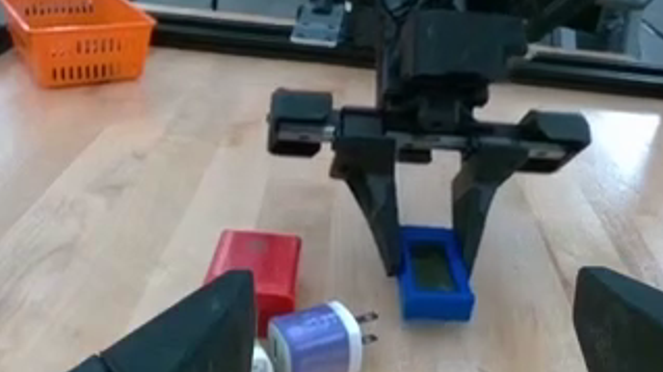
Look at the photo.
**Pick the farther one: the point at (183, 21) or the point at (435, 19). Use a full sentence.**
Comparing how far the point at (183, 21) and the point at (435, 19) are from the camera, the farther is the point at (183, 21).

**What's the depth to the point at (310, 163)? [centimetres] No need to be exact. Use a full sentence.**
In camera coordinates, the point at (310, 163) has a depth of 52 centimetres.

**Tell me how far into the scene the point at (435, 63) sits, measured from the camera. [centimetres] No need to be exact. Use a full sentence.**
The distance from the camera to the point at (435, 63) comes out to 33 centimetres.

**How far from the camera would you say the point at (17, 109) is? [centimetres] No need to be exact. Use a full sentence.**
Measured from the camera, the point at (17, 109) is 56 centimetres away.

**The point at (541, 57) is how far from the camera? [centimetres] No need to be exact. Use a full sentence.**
The point at (541, 57) lies at roughly 78 centimetres from the camera.

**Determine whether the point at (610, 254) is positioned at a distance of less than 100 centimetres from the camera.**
yes

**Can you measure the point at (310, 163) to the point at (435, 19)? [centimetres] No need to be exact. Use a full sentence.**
The actual distance between the point at (310, 163) and the point at (435, 19) is close to 21 centimetres.

